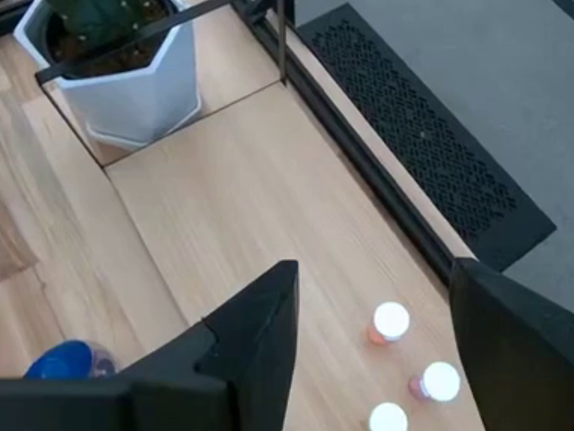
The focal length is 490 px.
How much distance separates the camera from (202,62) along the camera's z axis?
0.575 meters

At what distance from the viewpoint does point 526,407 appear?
0.071m

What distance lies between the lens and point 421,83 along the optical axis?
35.57 inches

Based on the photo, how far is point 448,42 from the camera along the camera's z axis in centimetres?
167.0

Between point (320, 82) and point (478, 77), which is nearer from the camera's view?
point (320, 82)

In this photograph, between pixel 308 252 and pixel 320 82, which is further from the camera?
pixel 320 82

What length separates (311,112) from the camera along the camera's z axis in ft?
1.771

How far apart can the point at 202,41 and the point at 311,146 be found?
21.5 centimetres

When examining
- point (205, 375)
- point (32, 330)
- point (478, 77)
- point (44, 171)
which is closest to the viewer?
point (205, 375)

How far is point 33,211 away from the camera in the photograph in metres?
0.514

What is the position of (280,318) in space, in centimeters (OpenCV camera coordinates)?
(-0.1, 1.7, 8.4)

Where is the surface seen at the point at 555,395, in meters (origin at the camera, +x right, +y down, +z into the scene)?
(0.036, 0.024, 0.063)

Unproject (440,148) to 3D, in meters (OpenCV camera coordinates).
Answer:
(0.276, -0.120, 0.849)

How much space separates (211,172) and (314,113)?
0.140 meters

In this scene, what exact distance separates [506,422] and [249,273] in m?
0.368

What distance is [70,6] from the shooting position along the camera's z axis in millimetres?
378

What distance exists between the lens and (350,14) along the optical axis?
975mm

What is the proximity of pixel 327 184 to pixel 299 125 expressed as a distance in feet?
0.235

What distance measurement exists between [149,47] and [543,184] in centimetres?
136.5

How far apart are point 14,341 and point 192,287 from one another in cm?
17.7

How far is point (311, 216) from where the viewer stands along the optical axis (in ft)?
1.499

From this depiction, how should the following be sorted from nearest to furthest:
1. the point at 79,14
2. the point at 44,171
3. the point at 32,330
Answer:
the point at 79,14 → the point at 32,330 → the point at 44,171
